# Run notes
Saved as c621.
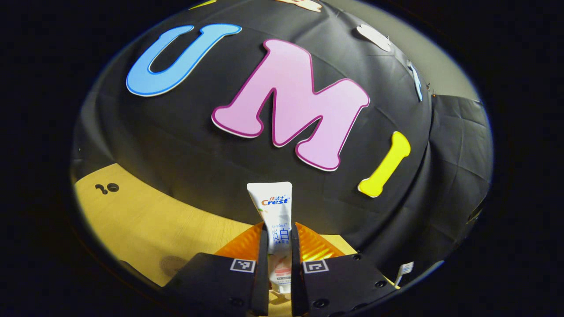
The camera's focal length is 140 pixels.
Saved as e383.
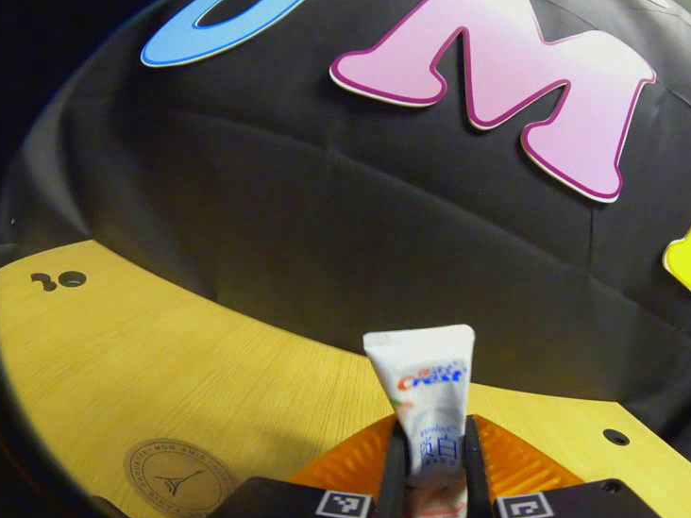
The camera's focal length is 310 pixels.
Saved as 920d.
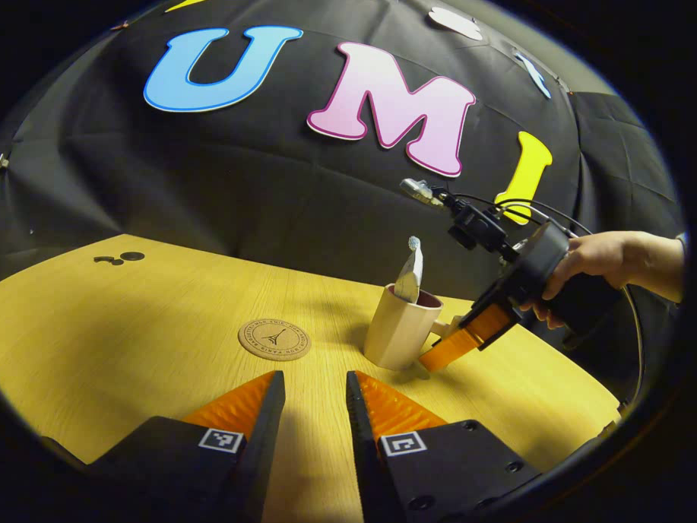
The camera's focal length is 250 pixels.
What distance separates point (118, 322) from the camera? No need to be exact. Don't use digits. one hundred seventy-three millimetres
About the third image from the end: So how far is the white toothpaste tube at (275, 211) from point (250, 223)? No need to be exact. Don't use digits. four hundred twenty millimetres
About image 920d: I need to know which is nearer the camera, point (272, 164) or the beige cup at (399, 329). the beige cup at (399, 329)
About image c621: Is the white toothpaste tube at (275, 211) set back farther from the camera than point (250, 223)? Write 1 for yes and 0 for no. 0
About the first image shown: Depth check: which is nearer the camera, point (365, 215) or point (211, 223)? point (211, 223)
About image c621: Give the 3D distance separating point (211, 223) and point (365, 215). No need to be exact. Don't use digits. six hundred forty-one millimetres
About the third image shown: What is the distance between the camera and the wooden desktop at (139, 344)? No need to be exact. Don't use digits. one hundred sixty-two millimetres
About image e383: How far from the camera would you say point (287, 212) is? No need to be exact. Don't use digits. three hundred thirty-one millimetres
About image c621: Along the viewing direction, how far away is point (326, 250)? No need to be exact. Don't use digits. eighty-one millimetres
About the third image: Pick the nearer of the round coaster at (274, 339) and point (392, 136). the round coaster at (274, 339)
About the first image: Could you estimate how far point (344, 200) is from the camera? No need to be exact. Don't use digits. four hundred fifty-two millimetres
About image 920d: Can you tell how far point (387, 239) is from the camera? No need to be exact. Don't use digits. five hundred fifty millimetres
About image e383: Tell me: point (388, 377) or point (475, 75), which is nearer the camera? point (388, 377)
